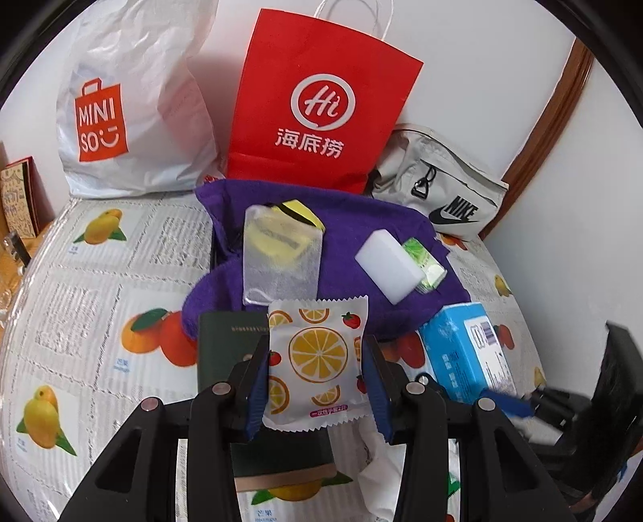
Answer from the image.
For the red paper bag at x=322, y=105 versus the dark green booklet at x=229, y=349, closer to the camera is the dark green booklet.
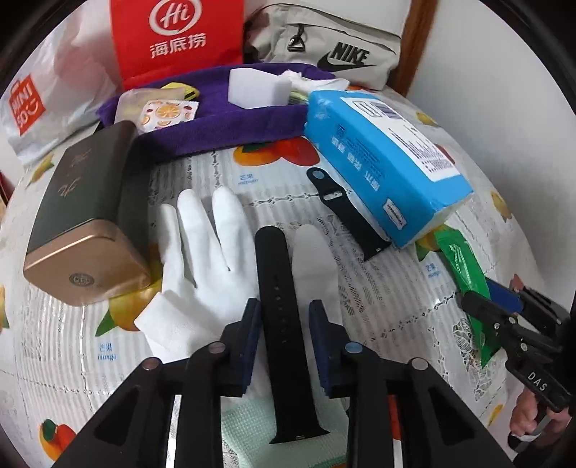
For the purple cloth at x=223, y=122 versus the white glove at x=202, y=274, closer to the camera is the white glove.
